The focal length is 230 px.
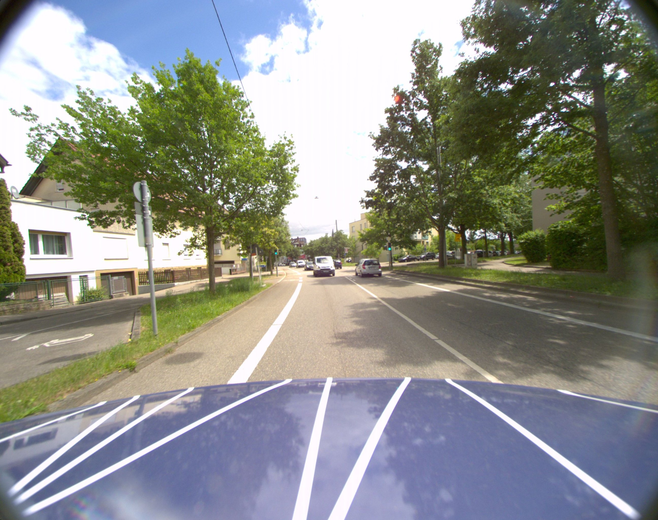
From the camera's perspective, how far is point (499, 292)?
9.35 metres

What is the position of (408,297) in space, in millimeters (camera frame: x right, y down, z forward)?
(3337, 1481, 9919)

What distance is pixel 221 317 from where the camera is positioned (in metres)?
6.72

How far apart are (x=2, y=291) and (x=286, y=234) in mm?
20390

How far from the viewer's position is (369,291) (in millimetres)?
11913

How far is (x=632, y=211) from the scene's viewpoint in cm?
1167

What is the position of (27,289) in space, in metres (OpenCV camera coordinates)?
(-16.62, 1.50, 12.69)

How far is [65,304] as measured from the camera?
493 inches

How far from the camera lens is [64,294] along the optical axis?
41.4ft

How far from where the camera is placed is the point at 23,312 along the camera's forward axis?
10560mm

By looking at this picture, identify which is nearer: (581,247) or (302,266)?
(581,247)

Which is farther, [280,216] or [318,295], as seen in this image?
[280,216]

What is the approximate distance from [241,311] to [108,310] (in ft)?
26.2

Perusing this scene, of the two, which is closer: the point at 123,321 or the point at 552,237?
the point at 123,321

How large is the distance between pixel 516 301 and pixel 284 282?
14283 mm

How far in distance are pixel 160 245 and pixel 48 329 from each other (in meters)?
16.1

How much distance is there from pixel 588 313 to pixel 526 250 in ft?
55.1

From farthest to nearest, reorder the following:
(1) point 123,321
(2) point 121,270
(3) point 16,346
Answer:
(2) point 121,270, (1) point 123,321, (3) point 16,346

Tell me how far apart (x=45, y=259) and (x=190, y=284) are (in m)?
8.76

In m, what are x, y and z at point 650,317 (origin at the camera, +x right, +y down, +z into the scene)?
(7.22, 1.23, 5.21)

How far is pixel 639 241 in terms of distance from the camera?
9.80 m

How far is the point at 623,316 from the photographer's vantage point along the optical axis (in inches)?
214

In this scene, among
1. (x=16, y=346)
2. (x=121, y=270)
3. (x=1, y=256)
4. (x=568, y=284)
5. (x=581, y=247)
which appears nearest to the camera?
(x=16, y=346)
